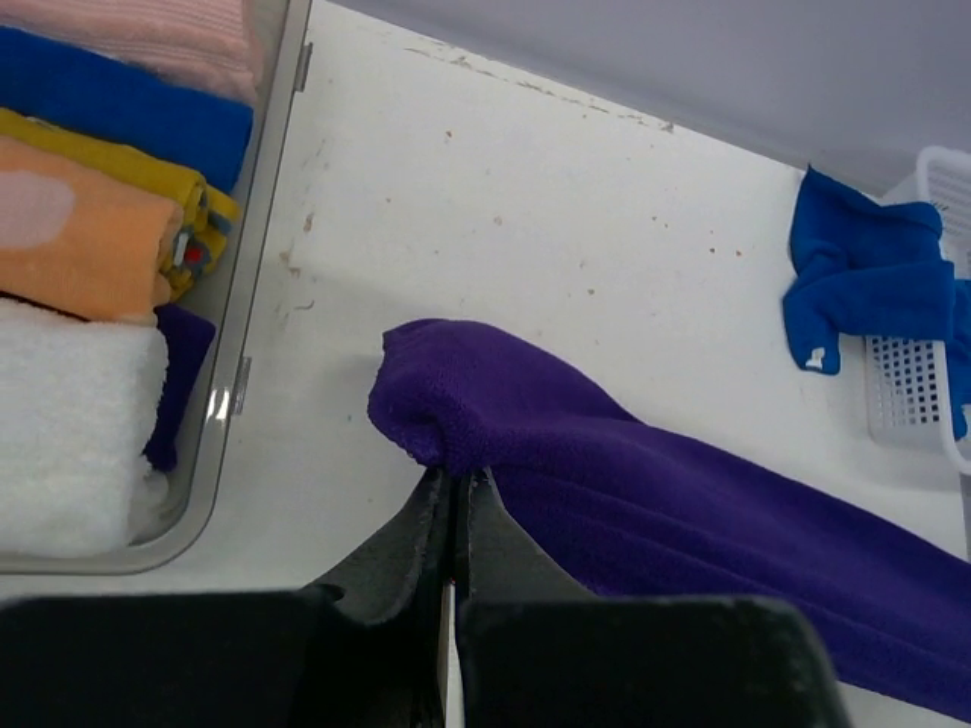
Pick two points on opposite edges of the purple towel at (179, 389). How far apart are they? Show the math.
Actual size ≈ 9.7 cm
Edges: (173, 467), (186, 311)
Size in the image = √((186 − 173)² + (467 − 311)²) = 157 px
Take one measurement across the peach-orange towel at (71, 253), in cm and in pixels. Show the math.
Actual size ≈ 7.8 cm
Edges: (54, 307), (99, 172)
Size in the image = √((99 − 54)² + (307 − 172)²) = 142 px
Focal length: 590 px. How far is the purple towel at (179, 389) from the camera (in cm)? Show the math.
Distance from the camera = focal length × actual size ÷ size in the image = 590 × 9.7 ÷ 157 = 36.5 cm
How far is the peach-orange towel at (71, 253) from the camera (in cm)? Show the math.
Distance from the camera = focal length × actual size ÷ size in the image = 590 × 7.8 ÷ 142 = 32.4 cm
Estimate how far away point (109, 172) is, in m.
0.344
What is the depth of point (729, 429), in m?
0.586
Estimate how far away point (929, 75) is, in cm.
55.3
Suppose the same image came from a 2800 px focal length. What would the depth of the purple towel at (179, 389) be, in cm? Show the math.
Distance from the camera = focal length × actual size ÷ size in the image = 2800 × 9.7 ÷ 157 = 173.0 cm
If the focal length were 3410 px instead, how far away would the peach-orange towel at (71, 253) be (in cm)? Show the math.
Distance from the camera = focal length × actual size ÷ size in the image = 3410 × 7.8 ÷ 142 = 187.3 cm
